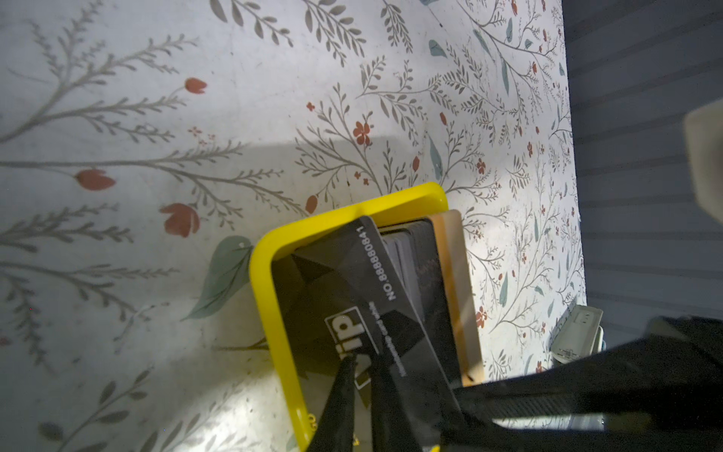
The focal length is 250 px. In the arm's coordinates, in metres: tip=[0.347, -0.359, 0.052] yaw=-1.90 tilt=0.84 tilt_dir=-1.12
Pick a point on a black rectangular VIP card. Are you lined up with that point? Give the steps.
Black rectangular VIP card: at (355, 292)
Spot straight below the gripper: (312, 345)
Offset right in the image: about -0.003 m
Offset up in the image: about 0.028 m
Image right, in the arm's axes = (cos(yaw), sin(yaw)) = (cos(-1.90), sin(-1.90)) = (-0.323, -0.946)
Image up, in the arm's axes = (-sin(yaw), cos(yaw)) = (0.946, -0.323)
Move = offset right * image right + offset up * image up = -0.003 * (-0.323, -0.946) + 0.028 * (0.946, -0.323) = (0.027, -0.006) m
Goal = tip + move = (0.347, -0.359) + (0.027, -0.006) = (0.374, -0.365) m
Length of the move = sqrt(0.027^2 + (-0.006)^2) = 0.028 m
Lined up (within 0.02 m)? 0.028 >= 0.02, so no
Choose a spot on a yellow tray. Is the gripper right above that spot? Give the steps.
Yellow tray: at (427, 193)
Spot straight below the gripper: (312, 345)
Offset right in the image: about 0.034 m
Offset up in the image: about 0.067 m
Image right, in the arm's axes = (cos(yaw), sin(yaw)) = (cos(-1.90), sin(-1.90)) = (-0.323, -0.946)
Image up, in the arm's axes = (-sin(yaw), cos(yaw)) = (0.946, -0.323)
Move = offset right * image right + offset up * image up = 0.034 * (-0.323, -0.946) + 0.067 * (0.946, -0.323) = (0.052, -0.054) m
Goal = tip + move = (0.347, -0.359) + (0.052, -0.054) = (0.399, -0.413) m
Length of the move = sqrt(0.052^2 + (-0.054)^2) = 0.075 m
Lined up (within 0.02 m)? 0.075 >= 0.02, so no
